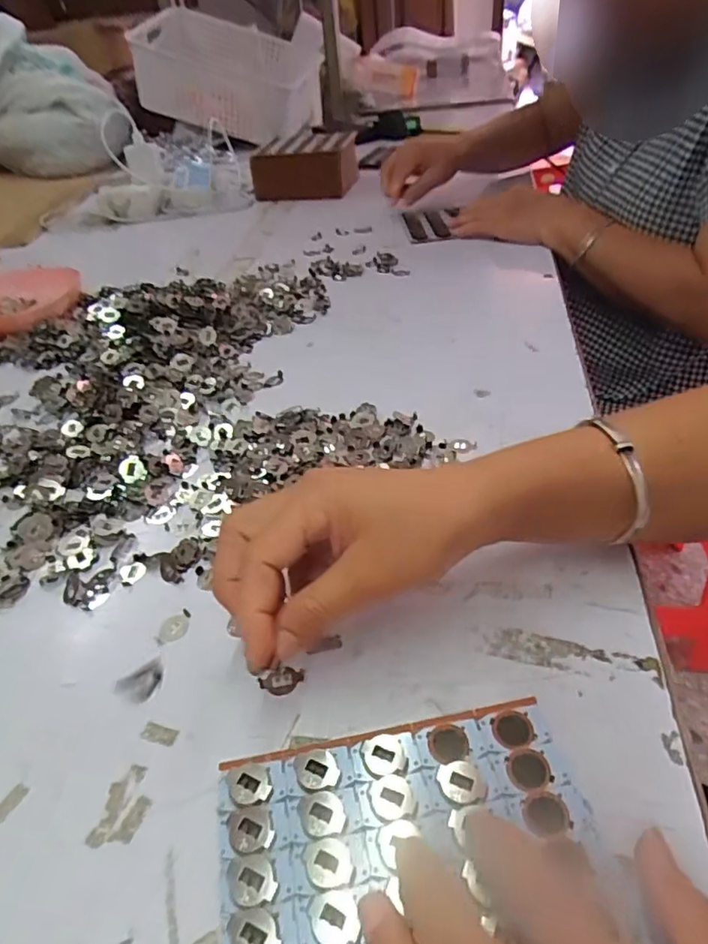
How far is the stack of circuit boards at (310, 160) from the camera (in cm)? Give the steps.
Edge pixels: (250, 166), (358, 162)
Real span ≈ 17.9 cm
Span in the image = √((358 - 250)² + (166 - 162)²) = 108 px
Focal length ≈ 590 px
Depth = focal length × real span / span in the image = 590 × 17.9 / 108 = 97.8 cm
